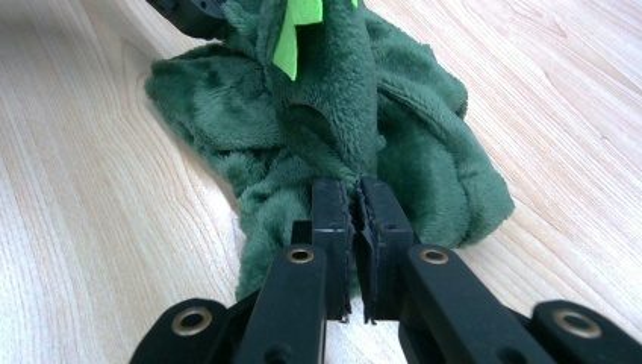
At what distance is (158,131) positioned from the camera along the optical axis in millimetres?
172

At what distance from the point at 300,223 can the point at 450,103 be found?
0.273ft

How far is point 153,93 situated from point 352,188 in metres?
0.12

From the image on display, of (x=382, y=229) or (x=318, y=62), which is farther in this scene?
(x=318, y=62)

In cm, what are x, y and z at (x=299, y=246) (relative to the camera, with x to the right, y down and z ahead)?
(-0.5, 1.4, 7.2)

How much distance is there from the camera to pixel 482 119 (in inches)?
7.99

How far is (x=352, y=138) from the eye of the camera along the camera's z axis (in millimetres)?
97

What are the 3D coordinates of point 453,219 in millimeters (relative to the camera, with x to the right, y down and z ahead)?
(47, 13, 116)

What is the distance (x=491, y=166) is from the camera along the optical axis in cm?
12.7

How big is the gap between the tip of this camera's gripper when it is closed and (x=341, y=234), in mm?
37

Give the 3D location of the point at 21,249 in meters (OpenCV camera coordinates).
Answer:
(-0.125, 0.029, 0.137)

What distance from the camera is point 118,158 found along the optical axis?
162 millimetres

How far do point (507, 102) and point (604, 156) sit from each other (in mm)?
66

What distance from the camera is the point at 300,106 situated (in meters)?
0.11

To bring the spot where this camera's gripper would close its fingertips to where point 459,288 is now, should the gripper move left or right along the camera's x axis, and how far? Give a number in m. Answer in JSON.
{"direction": "right", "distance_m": 0.016}

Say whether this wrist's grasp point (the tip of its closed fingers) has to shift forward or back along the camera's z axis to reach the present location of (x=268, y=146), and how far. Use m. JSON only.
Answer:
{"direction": "forward", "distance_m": 0.037}

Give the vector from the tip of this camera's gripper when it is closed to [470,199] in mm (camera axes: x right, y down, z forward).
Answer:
(45, 0, 6)

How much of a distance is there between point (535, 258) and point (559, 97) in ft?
0.41

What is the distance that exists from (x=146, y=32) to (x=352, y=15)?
0.550 ft

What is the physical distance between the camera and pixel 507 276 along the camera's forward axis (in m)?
0.16

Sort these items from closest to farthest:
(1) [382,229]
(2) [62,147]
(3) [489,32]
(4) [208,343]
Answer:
(4) [208,343] → (1) [382,229] → (2) [62,147] → (3) [489,32]

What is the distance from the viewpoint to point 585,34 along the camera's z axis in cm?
25.9

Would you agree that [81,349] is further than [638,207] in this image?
No

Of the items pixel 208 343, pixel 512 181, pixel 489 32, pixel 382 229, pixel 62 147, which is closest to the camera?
pixel 208 343

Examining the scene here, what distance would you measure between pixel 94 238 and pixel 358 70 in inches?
5.22

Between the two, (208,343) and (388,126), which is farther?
(388,126)

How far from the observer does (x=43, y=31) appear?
0.638 ft
